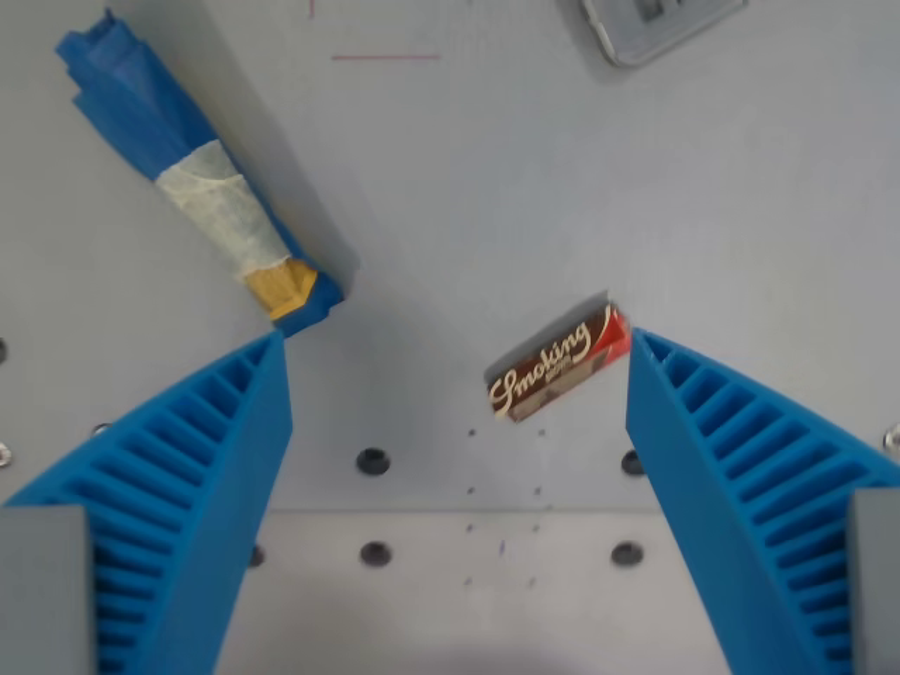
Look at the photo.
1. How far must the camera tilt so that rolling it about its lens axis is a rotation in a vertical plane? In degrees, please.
65°.
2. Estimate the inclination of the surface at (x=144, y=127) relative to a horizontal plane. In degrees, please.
4°.
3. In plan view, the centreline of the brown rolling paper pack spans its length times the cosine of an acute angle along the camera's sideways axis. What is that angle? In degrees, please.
38°.
